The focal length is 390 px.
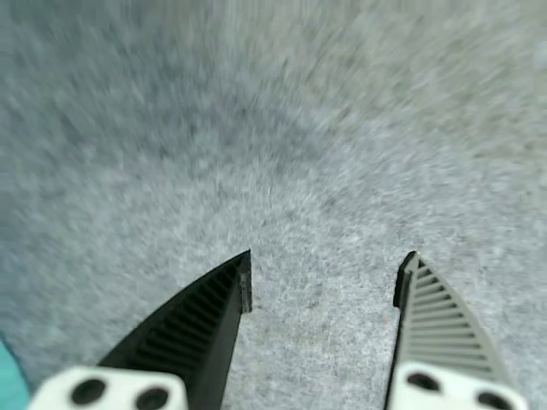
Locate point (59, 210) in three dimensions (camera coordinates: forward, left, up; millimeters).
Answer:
(153, 81, -4)

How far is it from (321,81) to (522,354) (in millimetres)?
145

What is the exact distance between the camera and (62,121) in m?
0.145

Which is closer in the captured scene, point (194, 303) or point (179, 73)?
point (194, 303)

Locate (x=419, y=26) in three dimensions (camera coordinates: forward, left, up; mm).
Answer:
(131, -51, 59)

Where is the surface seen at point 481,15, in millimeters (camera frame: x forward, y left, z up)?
(132, -73, 63)

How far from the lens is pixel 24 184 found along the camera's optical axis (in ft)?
0.489

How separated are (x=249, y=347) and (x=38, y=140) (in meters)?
0.118

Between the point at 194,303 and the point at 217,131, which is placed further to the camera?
the point at 217,131

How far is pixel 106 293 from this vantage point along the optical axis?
161 millimetres

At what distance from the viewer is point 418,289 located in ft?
0.342

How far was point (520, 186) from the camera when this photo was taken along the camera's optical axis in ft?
0.486

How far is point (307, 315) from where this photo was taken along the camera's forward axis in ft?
0.529

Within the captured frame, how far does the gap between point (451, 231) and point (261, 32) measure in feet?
0.338

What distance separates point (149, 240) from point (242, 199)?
0.041 metres

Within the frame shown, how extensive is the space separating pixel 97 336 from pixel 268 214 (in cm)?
8.9

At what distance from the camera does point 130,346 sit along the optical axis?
85 mm

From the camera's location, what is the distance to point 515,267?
0.515ft

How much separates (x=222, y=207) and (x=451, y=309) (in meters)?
0.090

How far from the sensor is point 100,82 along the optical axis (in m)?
0.143

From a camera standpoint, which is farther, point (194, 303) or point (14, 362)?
point (14, 362)
